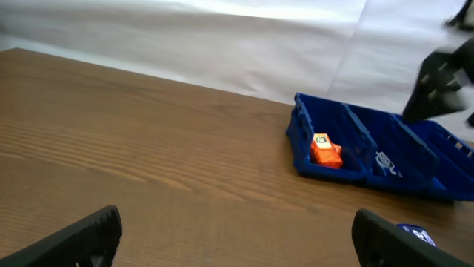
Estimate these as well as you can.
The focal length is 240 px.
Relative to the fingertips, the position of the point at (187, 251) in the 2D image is lower.
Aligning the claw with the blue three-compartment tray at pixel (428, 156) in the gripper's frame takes 28.7 centimeters to the right and 12.0 centimeters down.
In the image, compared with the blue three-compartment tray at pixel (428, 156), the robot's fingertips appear lower.
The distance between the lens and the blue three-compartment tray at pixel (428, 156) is 36.7 centimeters.
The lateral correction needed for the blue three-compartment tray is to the right.
